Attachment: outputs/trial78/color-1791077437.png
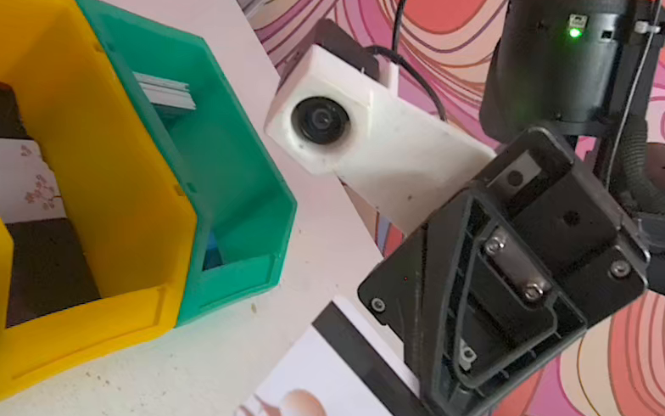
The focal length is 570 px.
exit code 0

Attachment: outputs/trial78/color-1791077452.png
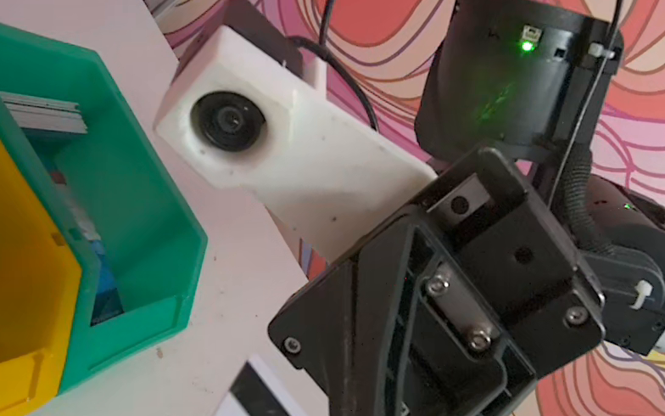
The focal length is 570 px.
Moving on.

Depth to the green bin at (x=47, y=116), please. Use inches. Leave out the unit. 14.8
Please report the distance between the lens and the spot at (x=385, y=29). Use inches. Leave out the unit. 29.0
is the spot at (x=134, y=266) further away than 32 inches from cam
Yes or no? no
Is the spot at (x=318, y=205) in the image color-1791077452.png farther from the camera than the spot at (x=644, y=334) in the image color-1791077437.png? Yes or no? no
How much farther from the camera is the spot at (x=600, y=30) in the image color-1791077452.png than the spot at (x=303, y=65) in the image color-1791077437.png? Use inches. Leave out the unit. 1.2
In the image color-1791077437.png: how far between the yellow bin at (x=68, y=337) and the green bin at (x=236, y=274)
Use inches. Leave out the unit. 5.3
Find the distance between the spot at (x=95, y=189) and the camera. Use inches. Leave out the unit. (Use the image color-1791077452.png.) 15.7
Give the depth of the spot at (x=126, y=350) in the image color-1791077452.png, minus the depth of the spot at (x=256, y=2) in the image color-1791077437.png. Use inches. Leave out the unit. -21.1
